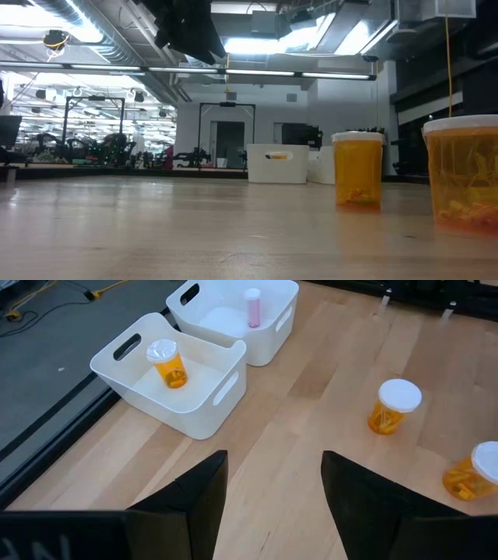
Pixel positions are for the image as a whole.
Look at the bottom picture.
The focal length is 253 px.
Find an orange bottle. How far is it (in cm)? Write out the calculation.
Location: (167, 362)
Edges: (158, 341), (175, 388)
Size in the image = sqrt((175 - 158)^2 + (388 - 341)^2) = 50 px
Real size ≈ 7.6 cm
Distance = focal length * real size / size in the image = 253 * 7.6 / 50 = 38.5 cm
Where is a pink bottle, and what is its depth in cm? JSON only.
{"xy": [253, 307], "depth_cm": 44.9}
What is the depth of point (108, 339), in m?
2.016
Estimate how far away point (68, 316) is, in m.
2.269
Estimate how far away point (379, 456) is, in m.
0.325
